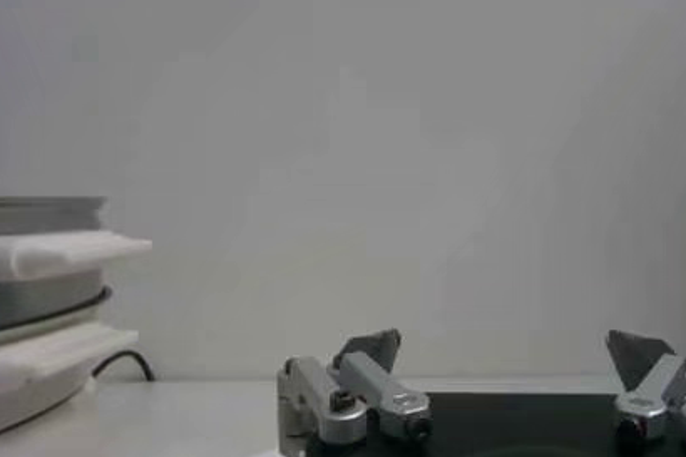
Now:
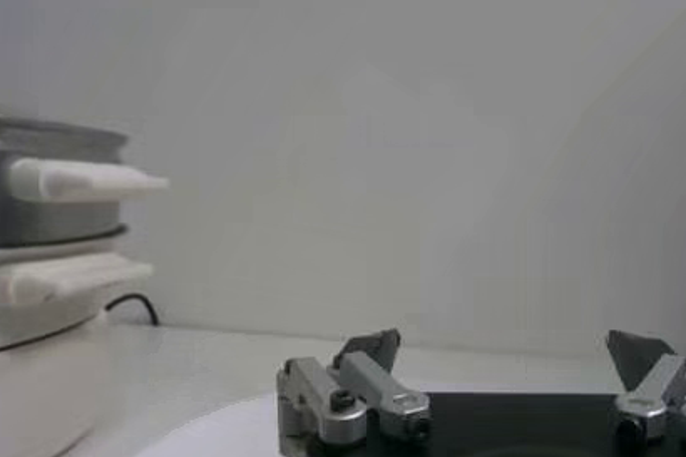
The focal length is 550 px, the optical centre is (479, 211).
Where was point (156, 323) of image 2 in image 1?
[150, 379]
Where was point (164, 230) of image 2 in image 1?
[153, 282]
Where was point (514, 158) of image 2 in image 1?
[503, 180]
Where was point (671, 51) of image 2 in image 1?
[651, 60]
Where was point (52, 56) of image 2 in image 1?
[26, 115]
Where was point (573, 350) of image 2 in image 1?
[578, 369]
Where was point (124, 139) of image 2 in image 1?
[100, 201]
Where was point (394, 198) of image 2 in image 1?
[384, 230]
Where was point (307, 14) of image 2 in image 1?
[282, 52]
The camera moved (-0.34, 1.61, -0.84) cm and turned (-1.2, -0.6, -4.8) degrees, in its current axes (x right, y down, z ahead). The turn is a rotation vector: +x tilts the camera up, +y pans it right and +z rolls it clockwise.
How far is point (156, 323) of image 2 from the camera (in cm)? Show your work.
Same point in image 1: (150, 379)
Lens distortion: small
Without the rotation = (150, 379) rotated by (1.2, 0.6, 4.8) degrees = (147, 338)
Disparity in y = 338 - 323 = 15 px
Pixels from centre = 338 - 211 = 127 px
Depth = (focal length * move down - pixels from centre * move ahead) / disparity = (550 * 1.61 - 127 * (-0.84)) / 15 = (885.5 - (-106.68)) / 15 = 992.18 / 15 = 66.1 cm
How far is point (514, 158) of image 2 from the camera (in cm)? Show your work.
Same point in image 1: (503, 180)
Lens distortion: small
Without the rotation = (503, 180) rotated by (1.2, 0.6, 4.8) degrees = (512, 171)
Disparity in y = 171 - 158 = 13 px
Pixels from centre = 171 - 211 = -40 px
Depth = (focal length * move down - pixels from centre * move ahead) / disparity = (550 * 1.61 - (-40) * (-0.84)) / 13 = (885.5 - 33.6) / 13 = 851.9 / 13 = 65.5 cm
